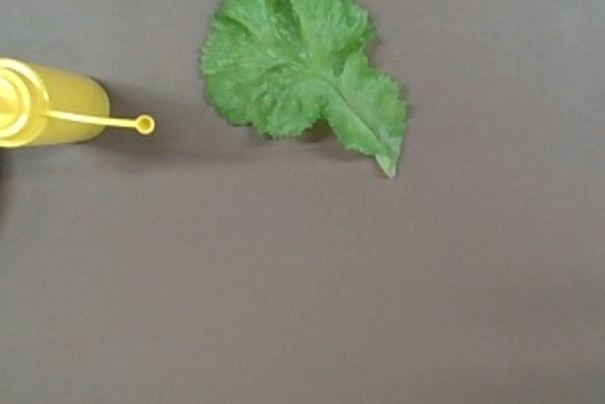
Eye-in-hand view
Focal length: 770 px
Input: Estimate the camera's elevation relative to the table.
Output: 56.9 cm.
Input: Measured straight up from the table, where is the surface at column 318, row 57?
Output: 1.6 cm.
